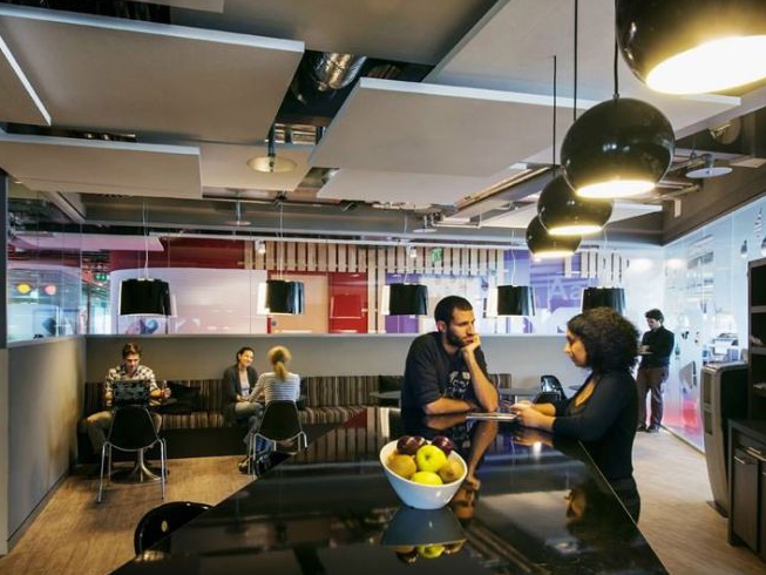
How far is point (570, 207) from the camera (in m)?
2.439
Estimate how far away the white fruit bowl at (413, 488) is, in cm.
163.8
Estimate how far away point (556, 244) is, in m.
3.119
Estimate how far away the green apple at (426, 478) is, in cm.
164.2
